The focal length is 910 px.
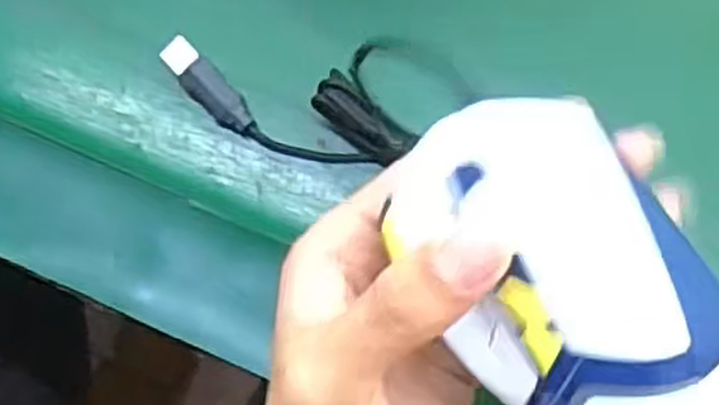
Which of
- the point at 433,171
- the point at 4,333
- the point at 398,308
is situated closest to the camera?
the point at 398,308

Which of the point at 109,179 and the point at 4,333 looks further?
the point at 4,333

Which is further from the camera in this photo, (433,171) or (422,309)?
(433,171)

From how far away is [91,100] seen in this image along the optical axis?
1.225 feet

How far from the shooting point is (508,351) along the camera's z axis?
9.19 inches

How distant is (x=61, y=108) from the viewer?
373 millimetres

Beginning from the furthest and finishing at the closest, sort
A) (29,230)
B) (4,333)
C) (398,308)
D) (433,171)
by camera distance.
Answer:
(4,333) → (29,230) → (433,171) → (398,308)

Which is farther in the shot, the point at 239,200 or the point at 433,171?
the point at 239,200

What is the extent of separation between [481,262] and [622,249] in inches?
1.44

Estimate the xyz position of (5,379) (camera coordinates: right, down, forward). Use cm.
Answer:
(-25.2, 12.6, 66.1)

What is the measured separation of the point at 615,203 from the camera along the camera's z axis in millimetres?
218

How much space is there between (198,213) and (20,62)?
0.324 ft

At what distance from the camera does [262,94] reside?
0.373 metres

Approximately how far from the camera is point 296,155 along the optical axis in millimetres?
367

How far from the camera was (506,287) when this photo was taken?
22.6cm

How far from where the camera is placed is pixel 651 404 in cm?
24.8

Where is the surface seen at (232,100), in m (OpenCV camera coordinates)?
(-0.050, -0.040, 0.365)

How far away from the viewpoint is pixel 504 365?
0.235 m

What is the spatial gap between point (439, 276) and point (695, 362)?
7.1 centimetres

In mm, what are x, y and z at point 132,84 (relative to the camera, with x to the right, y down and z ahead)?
(-92, -48, 374)

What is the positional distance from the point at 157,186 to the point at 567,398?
0.194 m

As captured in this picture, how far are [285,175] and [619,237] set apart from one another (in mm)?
173
